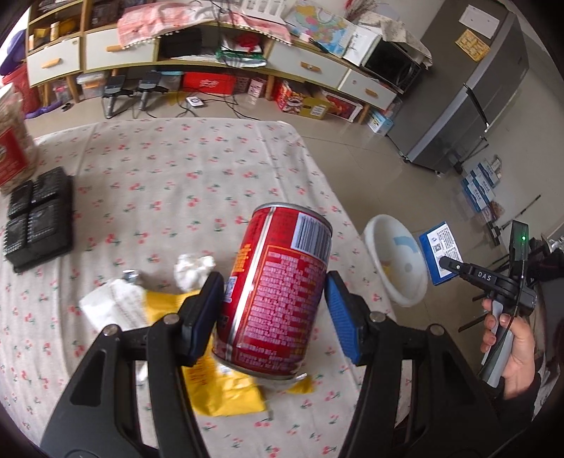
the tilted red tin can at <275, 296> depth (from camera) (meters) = 0.088
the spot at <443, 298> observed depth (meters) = 0.783
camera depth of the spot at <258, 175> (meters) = 0.304
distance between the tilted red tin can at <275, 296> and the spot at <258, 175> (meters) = 0.237
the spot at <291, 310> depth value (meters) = 0.088
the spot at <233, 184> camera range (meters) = 0.281
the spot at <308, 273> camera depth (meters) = 0.097
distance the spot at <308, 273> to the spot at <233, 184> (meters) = 0.210
